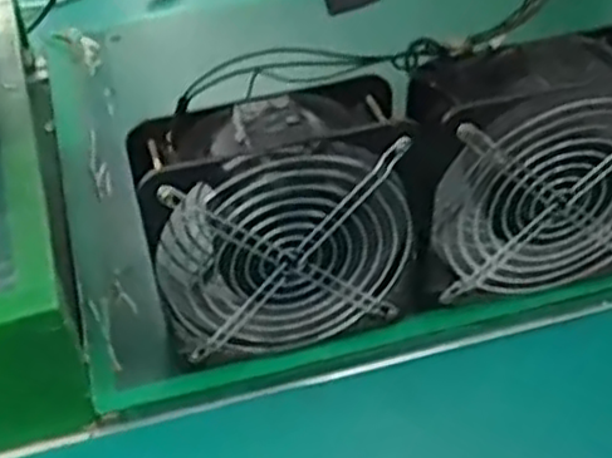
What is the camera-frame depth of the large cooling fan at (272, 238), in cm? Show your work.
Edges: (146, 240), (413, 185)
Actual size across the view ≈ 15.9 cm
Size in the image = √((413 − 146)² + (240 − 185)²) = 273 px
Focal length ≈ 850 px
Distance = focal length × actual size ÷ size in the image = 850 × 15.9 ÷ 273 = 49.5 cm
